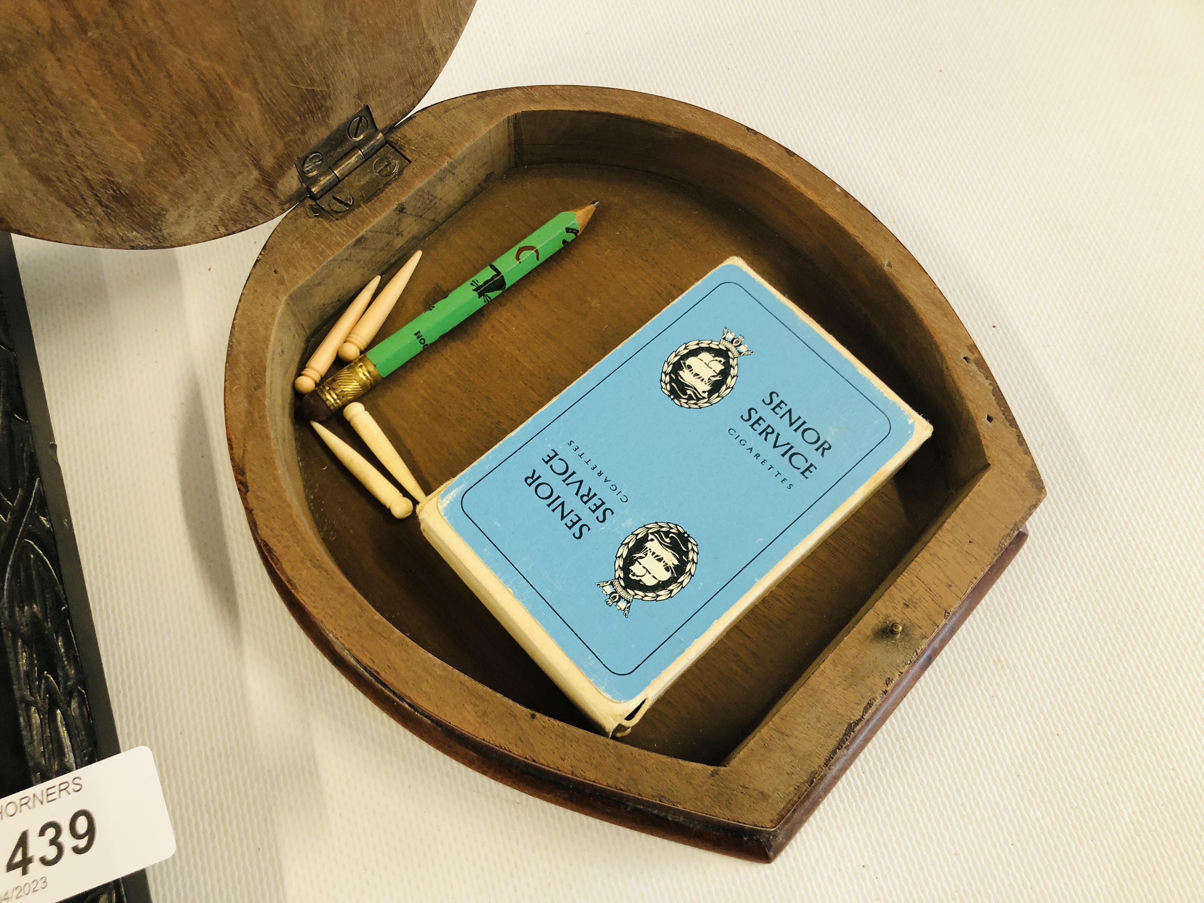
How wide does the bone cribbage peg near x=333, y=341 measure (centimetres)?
0.4 centimeters or so.
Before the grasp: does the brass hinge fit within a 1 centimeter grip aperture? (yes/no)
No.
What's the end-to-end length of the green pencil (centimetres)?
close to 8.9 centimeters
